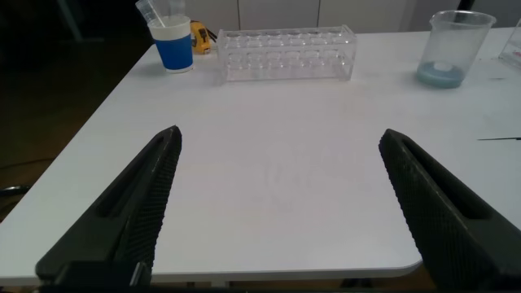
Question: Give me the width of the blue paper cup, please.
Answer: 6.6 cm

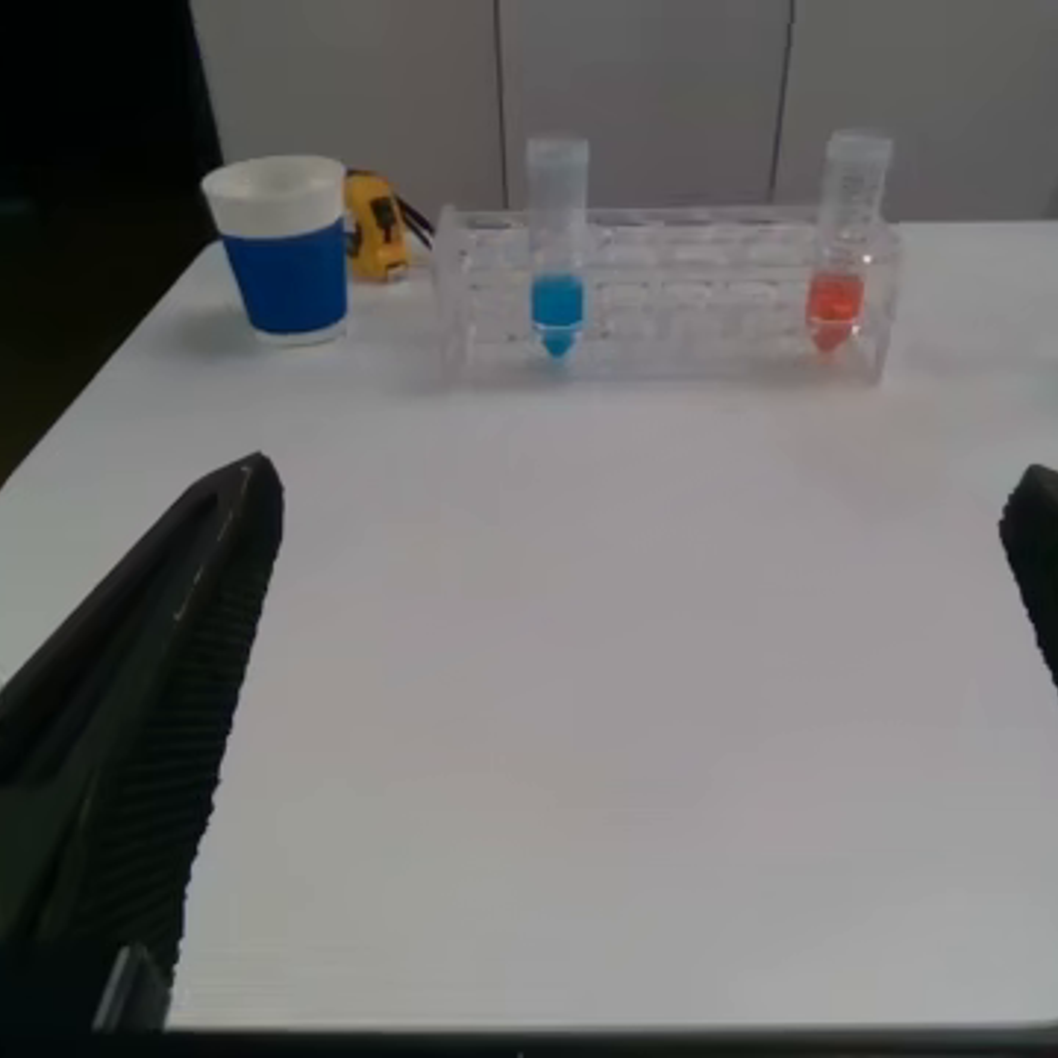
Question: Give me the width of the blue-and-white paper cup, please.
Answer: 6.2 cm

